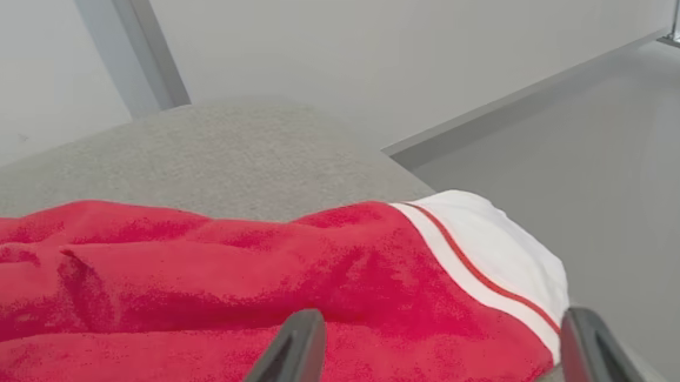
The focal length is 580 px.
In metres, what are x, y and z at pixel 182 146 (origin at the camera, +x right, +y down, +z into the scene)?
(-0.116, -0.033, 0.460)

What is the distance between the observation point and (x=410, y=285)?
25.1 centimetres

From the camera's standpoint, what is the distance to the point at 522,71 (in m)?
1.004

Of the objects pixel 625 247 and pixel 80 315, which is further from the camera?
pixel 625 247

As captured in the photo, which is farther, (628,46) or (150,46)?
(628,46)

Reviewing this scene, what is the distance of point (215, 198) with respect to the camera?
38.9cm

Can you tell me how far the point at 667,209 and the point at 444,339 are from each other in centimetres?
65.8

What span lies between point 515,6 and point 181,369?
86.5 cm

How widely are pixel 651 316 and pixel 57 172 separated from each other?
609 millimetres

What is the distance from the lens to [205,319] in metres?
0.251

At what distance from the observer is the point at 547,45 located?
1.007m

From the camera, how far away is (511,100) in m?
1.016

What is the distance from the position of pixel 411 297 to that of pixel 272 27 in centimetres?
58.0

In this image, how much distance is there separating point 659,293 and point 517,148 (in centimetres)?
36.7

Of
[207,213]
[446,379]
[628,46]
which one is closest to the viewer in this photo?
[446,379]

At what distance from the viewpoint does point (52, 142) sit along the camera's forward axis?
633 millimetres

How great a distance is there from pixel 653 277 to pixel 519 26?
0.487 m

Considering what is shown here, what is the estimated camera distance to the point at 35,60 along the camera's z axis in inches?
23.59

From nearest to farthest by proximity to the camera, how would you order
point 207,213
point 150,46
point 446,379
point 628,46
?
point 446,379 → point 207,213 → point 150,46 → point 628,46

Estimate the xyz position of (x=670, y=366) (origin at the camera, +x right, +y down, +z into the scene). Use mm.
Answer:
(350, 187, 567)

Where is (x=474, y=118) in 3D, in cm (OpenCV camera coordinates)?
(24.6, -13.3, 104.9)

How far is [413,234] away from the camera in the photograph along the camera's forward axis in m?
0.263

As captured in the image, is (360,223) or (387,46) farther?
(387,46)
